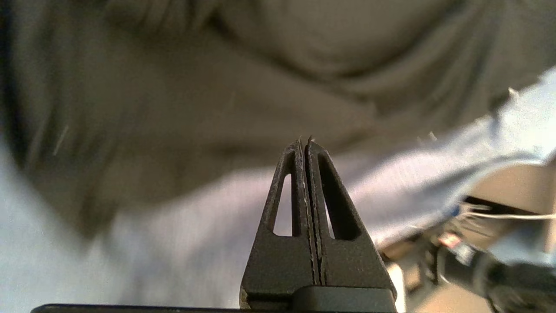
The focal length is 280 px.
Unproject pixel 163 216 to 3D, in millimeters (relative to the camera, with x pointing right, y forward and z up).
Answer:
(-67, 163, -32)

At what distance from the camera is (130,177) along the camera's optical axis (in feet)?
0.493

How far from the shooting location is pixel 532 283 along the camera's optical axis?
0.403m

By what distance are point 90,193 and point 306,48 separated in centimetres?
15.5

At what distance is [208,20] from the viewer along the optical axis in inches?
5.98

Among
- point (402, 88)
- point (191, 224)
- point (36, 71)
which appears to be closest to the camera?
point (36, 71)

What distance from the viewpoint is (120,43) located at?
134mm

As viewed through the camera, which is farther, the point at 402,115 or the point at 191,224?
the point at 402,115

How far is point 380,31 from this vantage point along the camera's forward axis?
0.746ft

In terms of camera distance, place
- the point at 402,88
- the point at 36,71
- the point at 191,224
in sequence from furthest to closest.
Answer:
the point at 402,88
the point at 191,224
the point at 36,71

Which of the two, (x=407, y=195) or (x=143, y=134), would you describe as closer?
(x=143, y=134)

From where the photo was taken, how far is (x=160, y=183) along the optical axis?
0.521ft

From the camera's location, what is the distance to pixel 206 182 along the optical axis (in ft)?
0.572

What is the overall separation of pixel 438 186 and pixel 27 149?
14.58 inches

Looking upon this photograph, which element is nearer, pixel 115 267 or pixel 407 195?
pixel 115 267

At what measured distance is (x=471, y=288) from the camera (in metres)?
0.464

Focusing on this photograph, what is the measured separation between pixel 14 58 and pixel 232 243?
0.146 metres

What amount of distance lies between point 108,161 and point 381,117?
8.16 inches

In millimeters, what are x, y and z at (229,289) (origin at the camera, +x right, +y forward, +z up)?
(-33, 188, -86)

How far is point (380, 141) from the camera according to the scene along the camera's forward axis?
25.0cm

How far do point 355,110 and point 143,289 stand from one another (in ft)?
0.632

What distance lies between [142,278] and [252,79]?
13.5 cm

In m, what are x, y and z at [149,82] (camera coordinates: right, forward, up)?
(-0.066, 0.145, 0.040)
